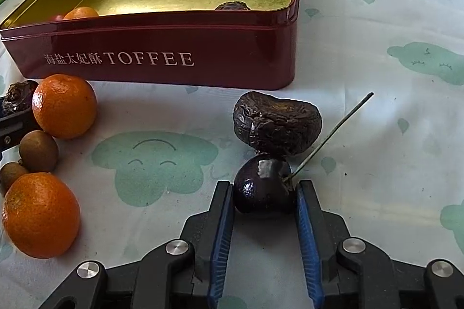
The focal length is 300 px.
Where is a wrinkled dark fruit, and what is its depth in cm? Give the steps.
Location: (274, 126)
Edge pixels: (233, 117), (318, 134)
Size in the image = sqrt((318 - 233)^2 + (134 - 117)^2) = 87 px
Physical size ≈ 3.9 cm
Distance from the camera = focal length * physical size / size in the image = 300 * 3.9 / 87 = 13.4 cm
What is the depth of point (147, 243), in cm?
11.5
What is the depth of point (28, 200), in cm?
9.4
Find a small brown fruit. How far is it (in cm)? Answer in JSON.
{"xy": [38, 150], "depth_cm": 12.5}
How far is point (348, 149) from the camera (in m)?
0.14
